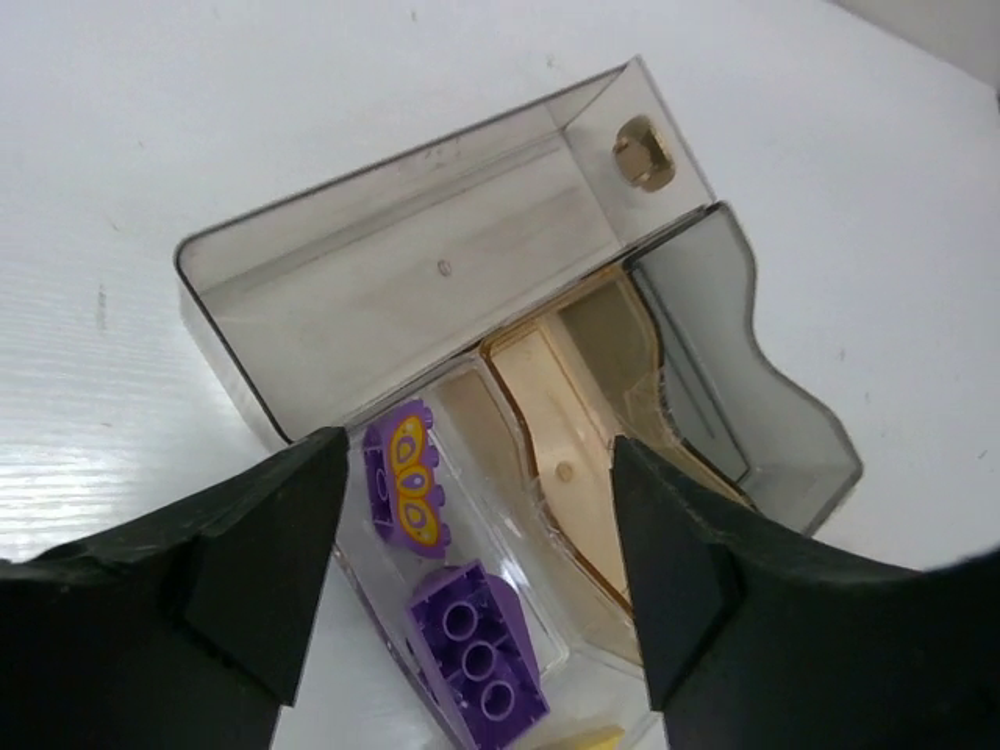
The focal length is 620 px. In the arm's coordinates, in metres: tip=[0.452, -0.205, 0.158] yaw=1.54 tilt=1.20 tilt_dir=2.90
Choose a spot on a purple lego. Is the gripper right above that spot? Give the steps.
Purple lego: at (400, 457)
Where the gripper would land: (341, 487)
Gap right in the picture ≈ 0.014 m
Gap up in the picture ≈ 0.010 m
Picture right, in the arm's axes = (cos(yaw), sin(yaw)) = (cos(1.54), sin(1.54)) = (0.031, 1.000)
Picture up, in the arm's axes = (-sin(yaw), cos(yaw)) = (-1.000, 0.031)
Move = gap right · picture right + gap up · picture up = 0.014 · (0.031, 1.000) + 0.010 · (-1.000, 0.031) = (-0.010, 0.014) m
New position = tip + move = (0.452, -0.205) + (-0.010, 0.014) = (0.442, -0.191) m
Distance to move = √((-0.010)² + 0.014²) = 0.017 m
Lined up (within 0.02 m)? 0.017 < 0.02, so yes
